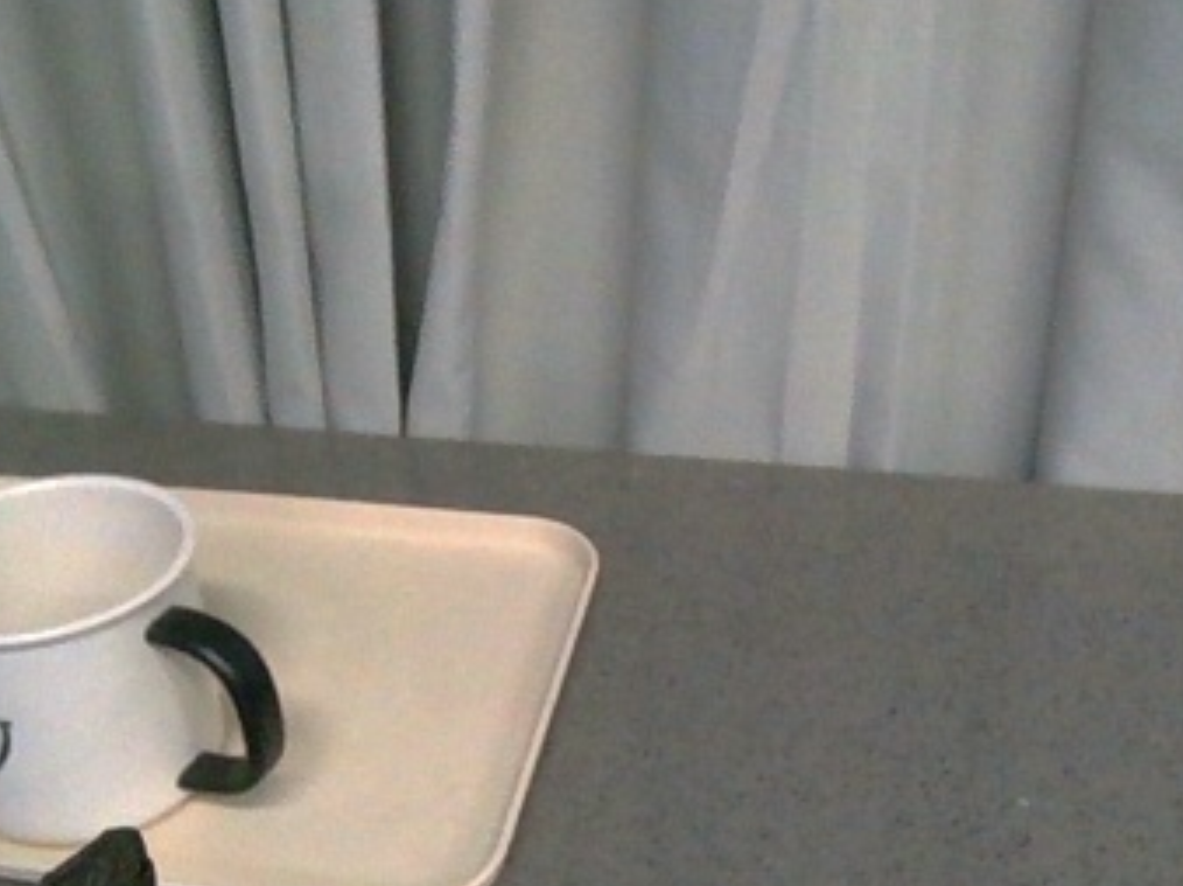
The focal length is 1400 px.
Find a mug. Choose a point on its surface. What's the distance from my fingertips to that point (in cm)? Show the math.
Where the fingertips would meet: pixel (726, 880), depth ≈ 10.0 cm
Mug: pixel (75, 674), depth ≈ 40.2 cm
Ahead = object depth - fingertip depth = 40.2 - 10.0 = 30.2 cm
Right of the fingertips ≈ -16.5 cm
Down from the fingertips ≈ 0.9 cm
Total distance = sqrt(ahead^2 + right^2 + down^2) = sqrt(30.2^2 + (-16.5)^2 + 0.9^2) = 34.4 cm
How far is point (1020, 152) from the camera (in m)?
0.587
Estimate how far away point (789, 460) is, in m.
0.661
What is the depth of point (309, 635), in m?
0.546
